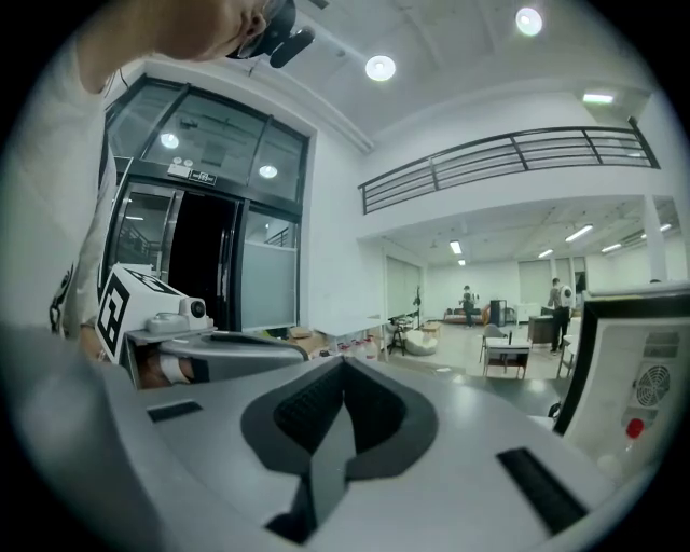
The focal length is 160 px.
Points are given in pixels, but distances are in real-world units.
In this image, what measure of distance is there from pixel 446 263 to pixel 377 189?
4.920 m

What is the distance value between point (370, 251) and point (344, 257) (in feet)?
2.977

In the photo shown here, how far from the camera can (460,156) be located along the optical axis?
2092mm

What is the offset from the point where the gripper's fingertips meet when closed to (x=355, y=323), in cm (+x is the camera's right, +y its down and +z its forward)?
(12.5, 69.7, 243.3)

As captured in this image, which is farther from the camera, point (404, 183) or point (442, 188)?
point (404, 183)

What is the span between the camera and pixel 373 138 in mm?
3342

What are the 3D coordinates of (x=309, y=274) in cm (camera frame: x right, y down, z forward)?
(-57.9, -4.4, 243.6)

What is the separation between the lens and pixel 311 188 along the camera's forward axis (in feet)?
8.421

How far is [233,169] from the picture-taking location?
184.0 centimetres

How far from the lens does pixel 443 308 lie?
21.058ft

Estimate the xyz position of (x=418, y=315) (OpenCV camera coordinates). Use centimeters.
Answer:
(266.0, 143.0, 572.0)

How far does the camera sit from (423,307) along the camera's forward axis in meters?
6.472

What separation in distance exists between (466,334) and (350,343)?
4.549 metres

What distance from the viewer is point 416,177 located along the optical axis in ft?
8.745

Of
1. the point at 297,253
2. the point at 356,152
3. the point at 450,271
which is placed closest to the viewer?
the point at 297,253

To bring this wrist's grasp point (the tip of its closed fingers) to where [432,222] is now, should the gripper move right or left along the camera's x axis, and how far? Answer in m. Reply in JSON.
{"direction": "right", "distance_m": 1.406}

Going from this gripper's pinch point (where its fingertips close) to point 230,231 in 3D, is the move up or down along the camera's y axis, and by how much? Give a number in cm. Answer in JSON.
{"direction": "up", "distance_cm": 68.6}

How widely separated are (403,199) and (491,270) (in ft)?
18.209

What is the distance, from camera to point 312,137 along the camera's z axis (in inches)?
110.11

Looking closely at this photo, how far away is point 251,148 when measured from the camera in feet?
6.614

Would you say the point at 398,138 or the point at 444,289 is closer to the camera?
the point at 398,138

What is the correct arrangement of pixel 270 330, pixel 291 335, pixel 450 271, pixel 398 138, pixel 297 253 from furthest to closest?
pixel 450 271
pixel 398 138
pixel 297 253
pixel 270 330
pixel 291 335

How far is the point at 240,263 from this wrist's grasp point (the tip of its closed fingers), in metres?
2.273

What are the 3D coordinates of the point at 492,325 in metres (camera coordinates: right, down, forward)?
(3.015, 1.000, 2.659)

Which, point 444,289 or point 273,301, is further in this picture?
point 444,289

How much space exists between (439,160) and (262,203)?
10.330ft

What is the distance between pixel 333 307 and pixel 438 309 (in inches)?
225.70
